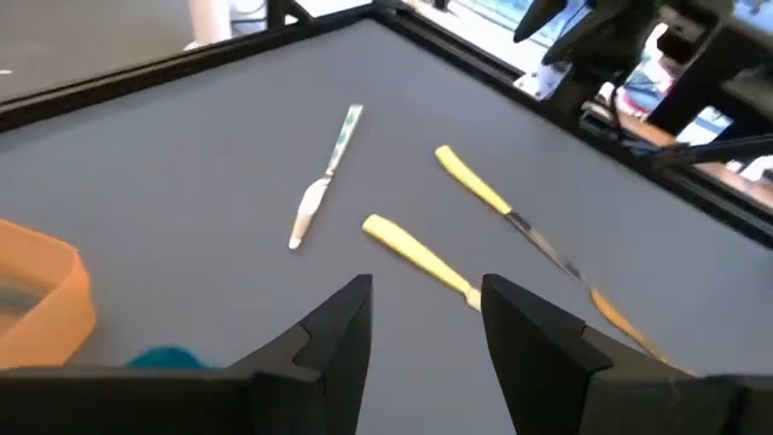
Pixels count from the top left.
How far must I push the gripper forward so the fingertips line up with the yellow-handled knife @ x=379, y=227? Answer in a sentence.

Only counting the approach direction, the yellow-handled knife @ x=379, y=227 is forward of the fingertip plane by 24.1 centimetres.

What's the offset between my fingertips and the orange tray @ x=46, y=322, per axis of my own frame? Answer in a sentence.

Along the gripper's own axes, the orange tray is offset from the fingertips by 19.5 centimetres to the left, 6.6 centimetres down and 7.9 centimetres forward.

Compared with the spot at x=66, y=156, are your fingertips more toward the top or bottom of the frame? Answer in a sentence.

The fingertips are nearer the bottom of the frame than the spot at x=66, y=156.

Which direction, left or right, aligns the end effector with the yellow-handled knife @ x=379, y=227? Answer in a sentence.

Relative to the end effector, the yellow-handled knife @ x=379, y=227 falls on the left.

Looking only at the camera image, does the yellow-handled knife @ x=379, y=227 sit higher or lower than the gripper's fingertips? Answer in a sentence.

The yellow-handled knife @ x=379, y=227 is higher in the camera image.

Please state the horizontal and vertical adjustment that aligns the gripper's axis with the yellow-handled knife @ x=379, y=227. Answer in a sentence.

The alignment correction needed for the yellow-handled knife @ x=379, y=227 in the gripper's frame is 2.0 centimetres to the left and 7.3 centimetres down.

